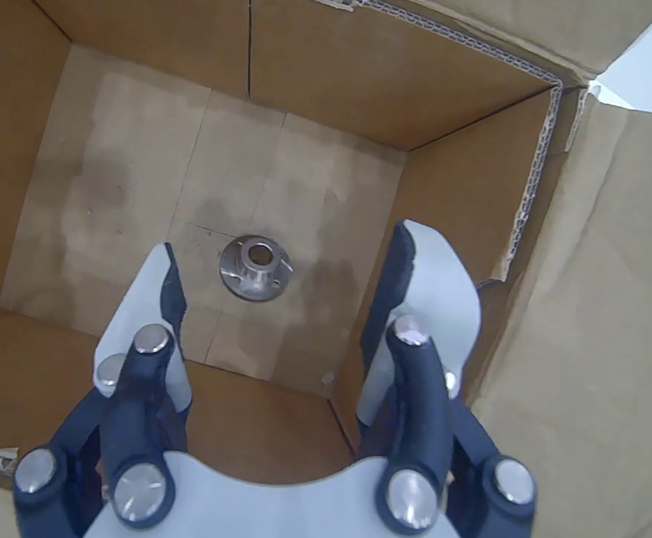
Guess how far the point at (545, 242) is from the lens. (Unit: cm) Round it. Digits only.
16
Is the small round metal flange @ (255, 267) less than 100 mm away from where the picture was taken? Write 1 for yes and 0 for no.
0
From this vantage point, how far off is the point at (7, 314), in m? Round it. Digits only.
0.25
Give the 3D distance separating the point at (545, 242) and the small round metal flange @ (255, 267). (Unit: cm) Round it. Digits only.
21
